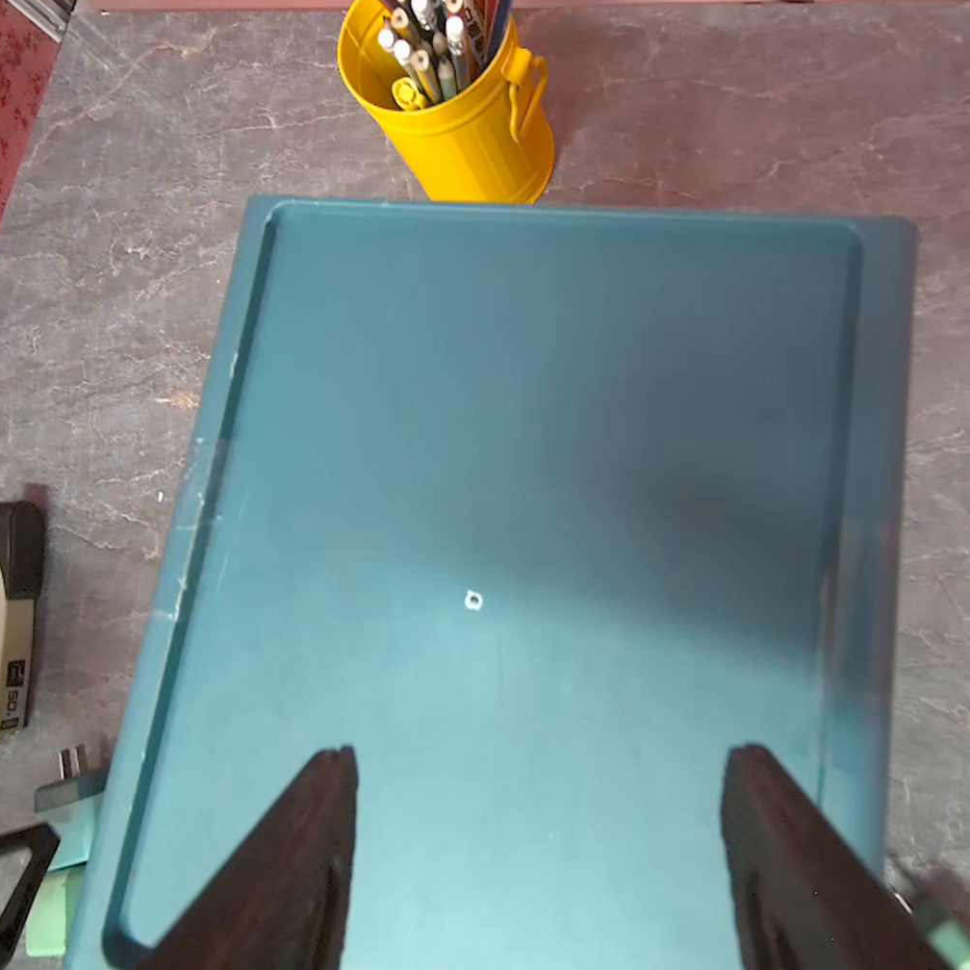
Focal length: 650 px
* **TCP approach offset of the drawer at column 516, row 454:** 8 cm.
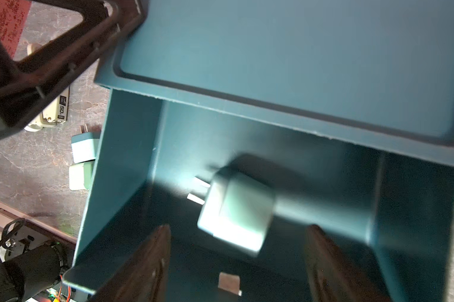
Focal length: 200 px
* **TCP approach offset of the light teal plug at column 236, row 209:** 3 cm.
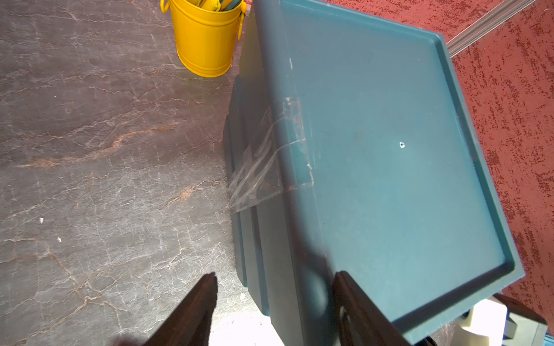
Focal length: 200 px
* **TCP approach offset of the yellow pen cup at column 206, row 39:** 25 cm.
